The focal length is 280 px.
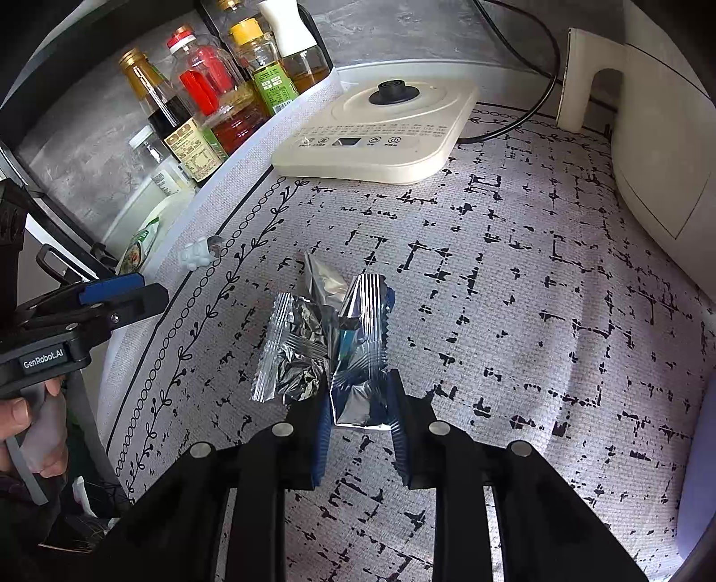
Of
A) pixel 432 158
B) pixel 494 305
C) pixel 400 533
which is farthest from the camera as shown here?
pixel 432 158

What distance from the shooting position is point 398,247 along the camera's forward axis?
0.564ft

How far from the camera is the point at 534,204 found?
0.16 metres

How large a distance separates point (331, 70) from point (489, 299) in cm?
37.9

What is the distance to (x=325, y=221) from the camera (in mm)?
204

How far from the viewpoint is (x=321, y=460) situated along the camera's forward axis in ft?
0.25

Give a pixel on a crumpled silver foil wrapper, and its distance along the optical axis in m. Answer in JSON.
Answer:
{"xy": [313, 340], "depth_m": 0.135}

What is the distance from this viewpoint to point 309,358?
5.20 inches

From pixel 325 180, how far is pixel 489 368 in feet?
0.67

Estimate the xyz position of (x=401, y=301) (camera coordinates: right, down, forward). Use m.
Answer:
(0.024, -0.003, 0.154)

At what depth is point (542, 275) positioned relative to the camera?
134 millimetres

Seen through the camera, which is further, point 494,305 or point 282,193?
point 282,193

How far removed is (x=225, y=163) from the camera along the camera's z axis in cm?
24.1

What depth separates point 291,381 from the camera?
0.13 m

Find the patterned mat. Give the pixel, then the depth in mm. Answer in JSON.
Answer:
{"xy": [515, 314], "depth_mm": 130}

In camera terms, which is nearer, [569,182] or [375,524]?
[375,524]

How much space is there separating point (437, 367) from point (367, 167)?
0.472ft

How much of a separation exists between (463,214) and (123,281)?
26.2 centimetres

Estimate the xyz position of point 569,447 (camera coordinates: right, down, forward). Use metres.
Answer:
(0.102, 0.067, 0.090)
